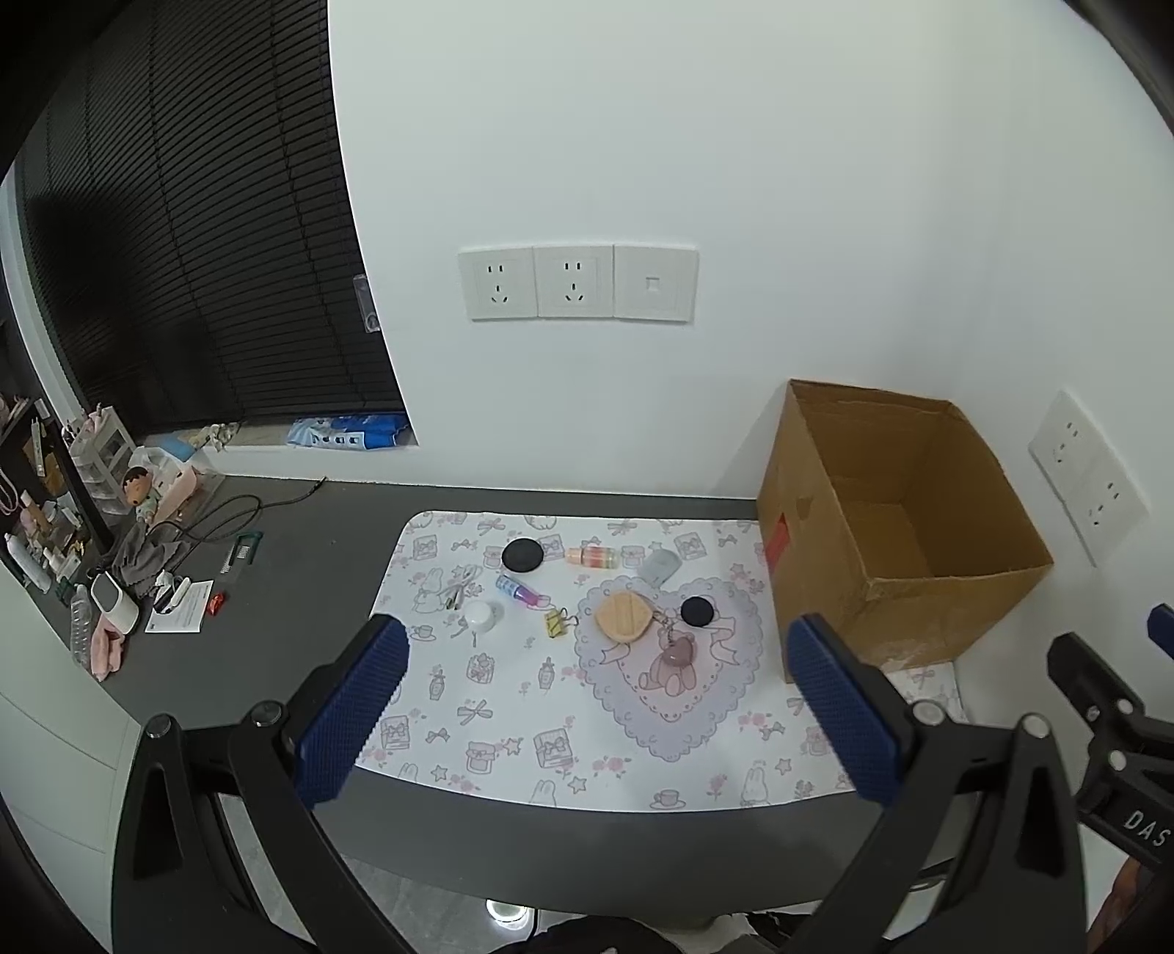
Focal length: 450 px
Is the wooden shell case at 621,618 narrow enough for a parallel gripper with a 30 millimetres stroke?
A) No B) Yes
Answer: A
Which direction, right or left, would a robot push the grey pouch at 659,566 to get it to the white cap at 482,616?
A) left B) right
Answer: A
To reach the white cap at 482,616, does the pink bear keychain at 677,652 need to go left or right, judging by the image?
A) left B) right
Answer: A
